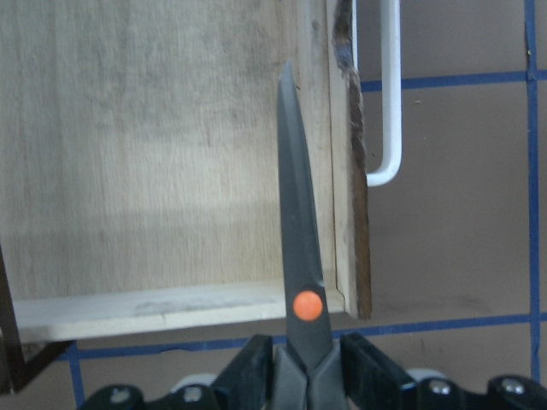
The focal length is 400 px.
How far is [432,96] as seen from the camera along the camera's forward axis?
38.2cm

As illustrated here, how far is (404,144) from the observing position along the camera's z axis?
0.386 meters

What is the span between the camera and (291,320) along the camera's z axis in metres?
0.141

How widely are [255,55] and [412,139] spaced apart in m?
0.192

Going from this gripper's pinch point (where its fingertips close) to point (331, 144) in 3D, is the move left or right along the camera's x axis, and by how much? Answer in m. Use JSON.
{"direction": "right", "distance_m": 0.023}

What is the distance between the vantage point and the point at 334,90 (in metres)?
0.233

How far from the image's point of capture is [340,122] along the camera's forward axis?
0.226 meters

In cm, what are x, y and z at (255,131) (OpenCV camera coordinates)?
(-1.3, -5.1, 27.2)

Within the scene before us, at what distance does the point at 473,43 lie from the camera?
1.237 ft

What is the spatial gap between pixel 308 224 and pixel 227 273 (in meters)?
0.150

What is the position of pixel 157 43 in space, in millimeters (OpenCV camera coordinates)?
(-76, -106, 257)

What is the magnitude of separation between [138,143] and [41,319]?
4.71 inches

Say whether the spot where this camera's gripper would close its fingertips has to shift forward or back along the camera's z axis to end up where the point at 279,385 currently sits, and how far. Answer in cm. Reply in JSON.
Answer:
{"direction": "back", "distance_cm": 2.6}

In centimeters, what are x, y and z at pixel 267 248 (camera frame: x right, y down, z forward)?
(-0.5, 3.0, 28.2)

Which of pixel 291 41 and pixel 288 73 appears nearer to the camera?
pixel 288 73

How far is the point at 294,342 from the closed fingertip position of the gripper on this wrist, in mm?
24

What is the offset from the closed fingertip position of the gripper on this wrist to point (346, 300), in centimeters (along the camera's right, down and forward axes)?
(3.1, -0.2, 7.8)

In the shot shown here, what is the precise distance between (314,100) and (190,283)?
14.8 centimetres

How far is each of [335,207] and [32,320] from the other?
18.6cm

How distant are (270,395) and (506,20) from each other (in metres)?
0.406

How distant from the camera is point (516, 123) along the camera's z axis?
38.6 centimetres

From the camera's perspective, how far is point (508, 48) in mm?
378

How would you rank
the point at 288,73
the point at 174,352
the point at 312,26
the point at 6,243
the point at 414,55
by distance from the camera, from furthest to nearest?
the point at 174,352 > the point at 414,55 > the point at 6,243 > the point at 312,26 > the point at 288,73

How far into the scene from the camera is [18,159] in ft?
0.829

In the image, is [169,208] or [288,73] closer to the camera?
[288,73]

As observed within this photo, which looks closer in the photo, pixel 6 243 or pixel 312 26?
pixel 312 26

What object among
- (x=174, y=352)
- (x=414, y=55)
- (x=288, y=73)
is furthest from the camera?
(x=174, y=352)
